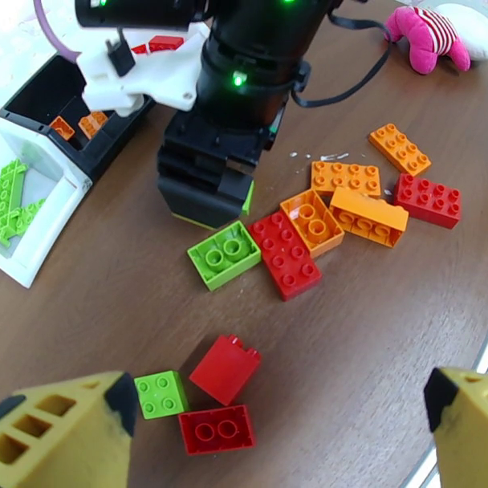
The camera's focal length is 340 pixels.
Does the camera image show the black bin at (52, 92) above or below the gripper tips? The black bin at (52, 92) appears above the gripper tips in the camera image.
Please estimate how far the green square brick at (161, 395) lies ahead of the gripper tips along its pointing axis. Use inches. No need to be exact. The green square brick at (161, 395): 3 in.
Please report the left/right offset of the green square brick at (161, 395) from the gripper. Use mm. Should be 79 mm to the left.
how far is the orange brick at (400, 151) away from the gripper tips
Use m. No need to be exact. The gap is 0.28 m.
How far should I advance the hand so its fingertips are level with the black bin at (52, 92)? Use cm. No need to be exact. Something like 33 cm.
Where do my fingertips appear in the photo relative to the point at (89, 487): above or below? The fingertips appear above the point at (89, 487) in the photo.
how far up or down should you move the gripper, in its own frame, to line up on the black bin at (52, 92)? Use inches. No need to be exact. Go 4 in up.
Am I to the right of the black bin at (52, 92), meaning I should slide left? yes
